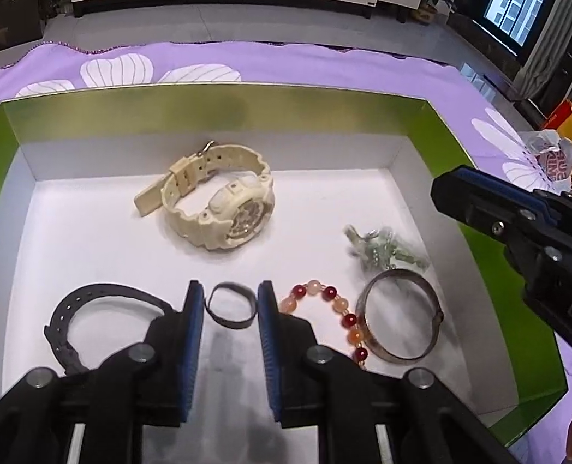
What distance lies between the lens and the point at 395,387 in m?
0.077

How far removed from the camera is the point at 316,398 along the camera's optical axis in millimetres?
73

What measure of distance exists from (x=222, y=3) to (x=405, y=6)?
1.178m

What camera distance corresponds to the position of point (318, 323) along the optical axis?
0.181m

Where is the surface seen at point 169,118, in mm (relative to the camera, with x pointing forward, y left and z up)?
(173, 65, 64)

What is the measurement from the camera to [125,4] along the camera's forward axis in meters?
1.206

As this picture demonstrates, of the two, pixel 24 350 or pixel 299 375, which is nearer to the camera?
pixel 299 375

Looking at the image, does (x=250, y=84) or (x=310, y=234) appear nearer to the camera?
(x=250, y=84)

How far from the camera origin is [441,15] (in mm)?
2094

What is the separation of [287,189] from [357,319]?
0.324 ft

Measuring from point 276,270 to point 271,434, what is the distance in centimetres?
9.3

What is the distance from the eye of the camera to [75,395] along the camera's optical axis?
0.199 ft

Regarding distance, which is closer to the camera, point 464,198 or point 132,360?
point 132,360

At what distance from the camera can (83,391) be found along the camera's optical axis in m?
0.062

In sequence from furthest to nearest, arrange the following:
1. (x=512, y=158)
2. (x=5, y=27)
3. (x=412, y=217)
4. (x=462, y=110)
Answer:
(x=5, y=27) → (x=462, y=110) → (x=512, y=158) → (x=412, y=217)

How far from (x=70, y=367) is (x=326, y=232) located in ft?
0.552

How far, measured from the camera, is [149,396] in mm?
65

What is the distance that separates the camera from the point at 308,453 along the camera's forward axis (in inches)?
5.57

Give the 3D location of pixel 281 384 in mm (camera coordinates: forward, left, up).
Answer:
(76, 0, -37)

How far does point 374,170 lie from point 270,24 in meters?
1.456

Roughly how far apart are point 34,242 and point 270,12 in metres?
1.715

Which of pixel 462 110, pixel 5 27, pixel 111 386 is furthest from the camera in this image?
pixel 5 27

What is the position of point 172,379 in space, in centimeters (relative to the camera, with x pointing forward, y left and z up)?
(7.2, 2.6, -3.6)
